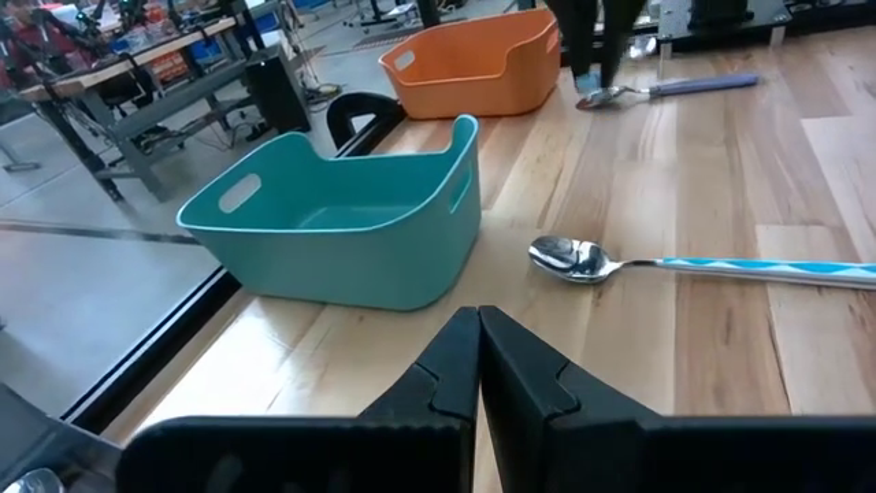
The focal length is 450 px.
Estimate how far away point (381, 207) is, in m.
0.40
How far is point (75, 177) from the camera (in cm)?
375.6
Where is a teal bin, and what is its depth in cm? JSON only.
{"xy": [348, 230], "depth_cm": 24.2}
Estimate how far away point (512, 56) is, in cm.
44.1
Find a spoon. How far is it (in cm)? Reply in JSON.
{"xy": [572, 259], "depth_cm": 27.1}
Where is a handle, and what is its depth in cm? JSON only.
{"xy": [838, 274], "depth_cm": 22.2}
